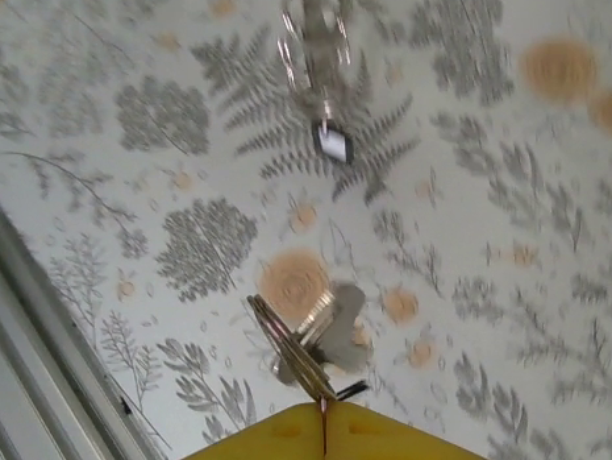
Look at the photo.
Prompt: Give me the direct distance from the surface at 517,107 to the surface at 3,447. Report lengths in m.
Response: 0.353 metres

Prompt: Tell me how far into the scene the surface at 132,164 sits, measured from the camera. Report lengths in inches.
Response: 12.7 inches

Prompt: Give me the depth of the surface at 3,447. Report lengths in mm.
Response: 296 millimetres

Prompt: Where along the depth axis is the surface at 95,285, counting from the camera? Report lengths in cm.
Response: 30.8 centimetres

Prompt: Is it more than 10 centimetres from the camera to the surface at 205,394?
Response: Yes

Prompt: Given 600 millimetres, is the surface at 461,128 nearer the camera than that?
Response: Yes

